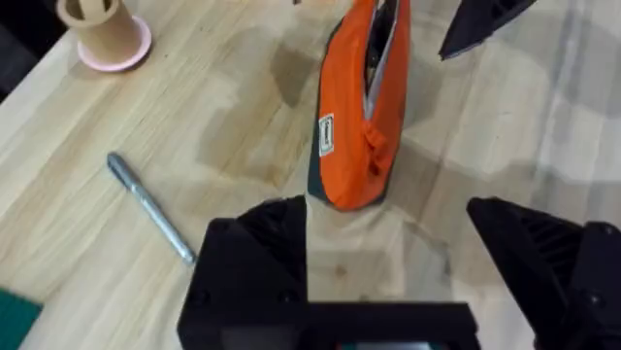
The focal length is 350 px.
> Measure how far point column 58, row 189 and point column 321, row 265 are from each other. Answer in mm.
268
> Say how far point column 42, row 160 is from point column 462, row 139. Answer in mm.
435
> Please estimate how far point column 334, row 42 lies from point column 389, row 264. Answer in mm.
212
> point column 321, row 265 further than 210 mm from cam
yes
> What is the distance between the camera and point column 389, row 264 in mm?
331
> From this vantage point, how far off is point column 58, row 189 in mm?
347
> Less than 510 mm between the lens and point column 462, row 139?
yes
